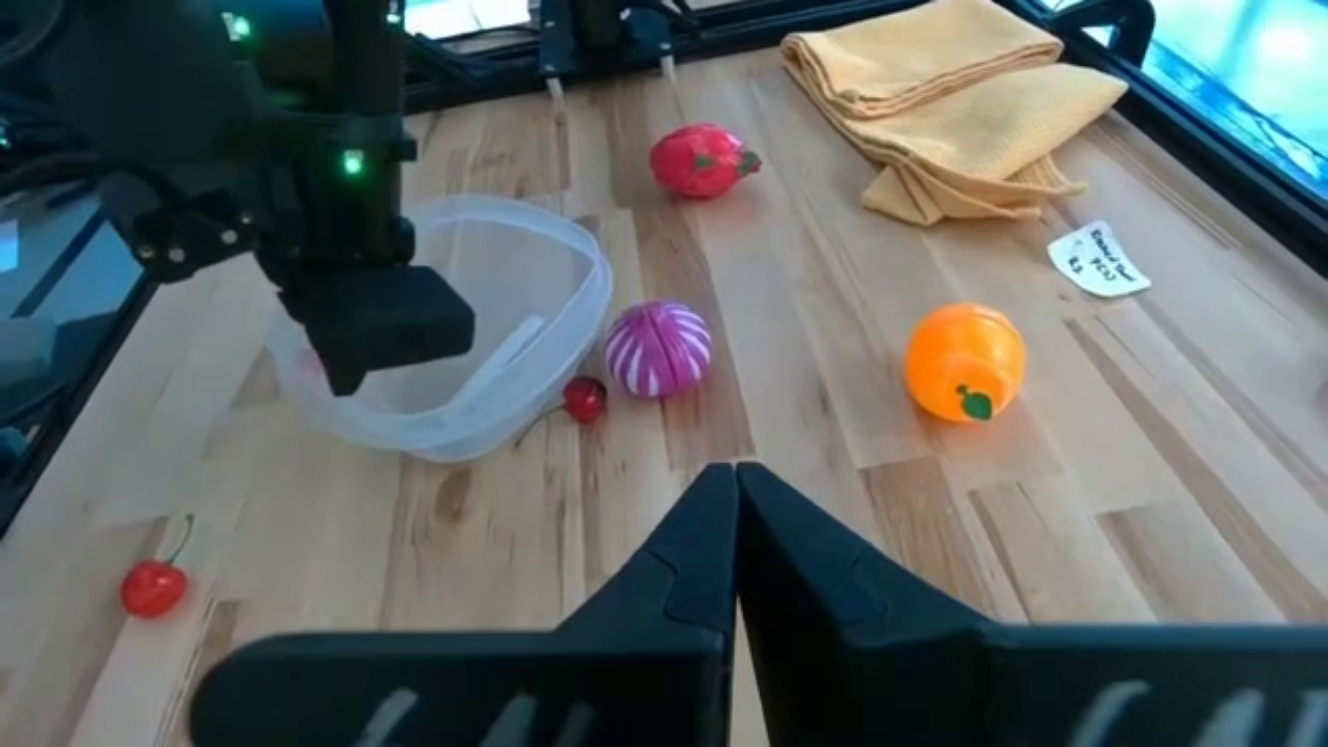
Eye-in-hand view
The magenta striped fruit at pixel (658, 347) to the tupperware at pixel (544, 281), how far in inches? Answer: That's roughly 2.7 inches.
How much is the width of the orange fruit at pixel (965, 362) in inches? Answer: I'd put it at 2.1 inches.
